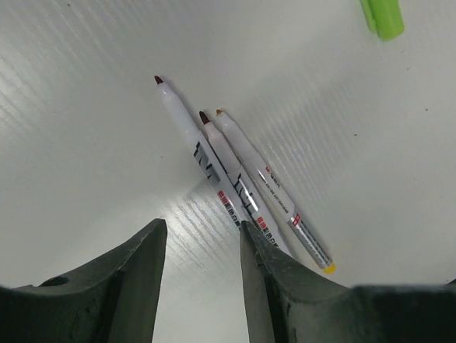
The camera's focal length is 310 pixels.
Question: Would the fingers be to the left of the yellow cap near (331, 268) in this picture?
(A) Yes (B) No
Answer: A

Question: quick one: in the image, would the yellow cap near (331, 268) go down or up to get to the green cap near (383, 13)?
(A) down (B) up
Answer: B

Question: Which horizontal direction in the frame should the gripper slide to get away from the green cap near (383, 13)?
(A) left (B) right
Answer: A

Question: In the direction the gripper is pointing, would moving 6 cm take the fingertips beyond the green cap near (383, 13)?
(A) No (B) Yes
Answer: A

